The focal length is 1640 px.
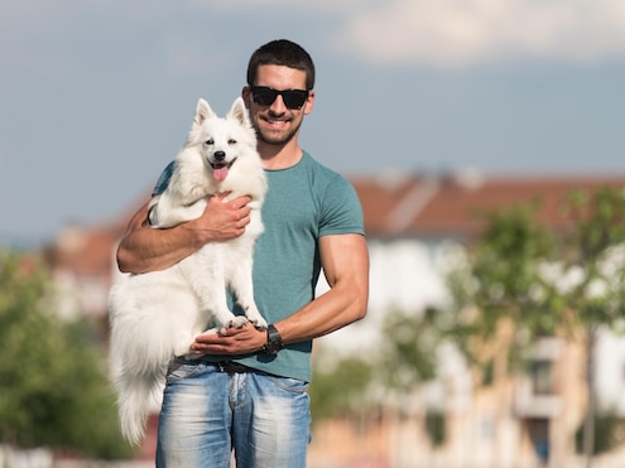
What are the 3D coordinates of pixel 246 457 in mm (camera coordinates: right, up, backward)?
(-268, -911, -6707)

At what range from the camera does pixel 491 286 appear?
34.7m

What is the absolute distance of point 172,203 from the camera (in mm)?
6868

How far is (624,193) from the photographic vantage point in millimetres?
17880

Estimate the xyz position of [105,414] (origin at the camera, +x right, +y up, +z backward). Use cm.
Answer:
(-714, -623, -5672)

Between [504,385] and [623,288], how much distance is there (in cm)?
1988

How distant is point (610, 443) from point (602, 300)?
6128 cm

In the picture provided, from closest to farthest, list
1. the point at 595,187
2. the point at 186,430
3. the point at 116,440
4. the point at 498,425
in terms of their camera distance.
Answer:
the point at 186,430
the point at 595,187
the point at 498,425
the point at 116,440

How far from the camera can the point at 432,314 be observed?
164 ft

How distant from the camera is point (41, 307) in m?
43.0

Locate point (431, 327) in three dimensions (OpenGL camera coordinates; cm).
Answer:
(372, -293, -5169)

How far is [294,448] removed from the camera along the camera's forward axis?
6709 millimetres

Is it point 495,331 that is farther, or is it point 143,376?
point 495,331

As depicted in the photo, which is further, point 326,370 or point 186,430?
point 326,370

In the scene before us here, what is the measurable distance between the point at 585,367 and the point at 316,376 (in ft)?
138

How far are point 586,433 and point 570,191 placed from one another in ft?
15.1

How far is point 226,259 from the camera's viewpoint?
6728mm

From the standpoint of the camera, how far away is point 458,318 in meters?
40.1

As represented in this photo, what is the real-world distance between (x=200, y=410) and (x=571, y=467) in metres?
60.3

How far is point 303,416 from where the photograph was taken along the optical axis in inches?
266

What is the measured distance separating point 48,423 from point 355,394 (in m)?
25.2

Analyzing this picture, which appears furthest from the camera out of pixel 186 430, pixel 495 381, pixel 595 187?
pixel 495 381

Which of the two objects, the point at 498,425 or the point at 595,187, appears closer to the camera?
the point at 595,187
